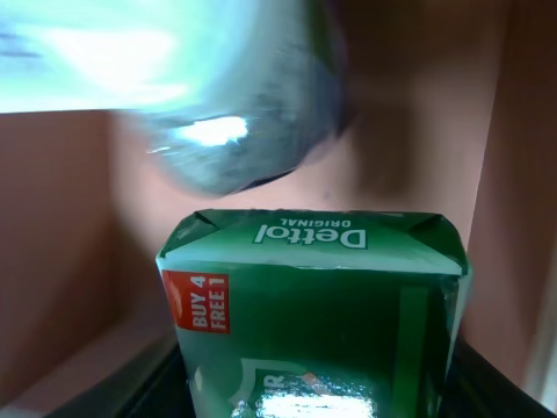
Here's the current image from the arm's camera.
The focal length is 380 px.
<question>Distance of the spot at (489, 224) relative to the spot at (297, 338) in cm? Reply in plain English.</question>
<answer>Straight-line distance, the spot at (297, 338) to the spot at (489, 224): 14.4 centimetres.</answer>
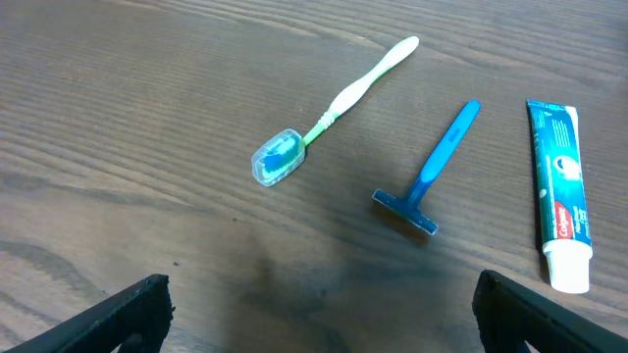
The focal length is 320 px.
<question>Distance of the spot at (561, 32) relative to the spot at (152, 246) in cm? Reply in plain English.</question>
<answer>Straight-line distance, the spot at (152, 246) to the spot at (561, 32): 37.9 centimetres.</answer>
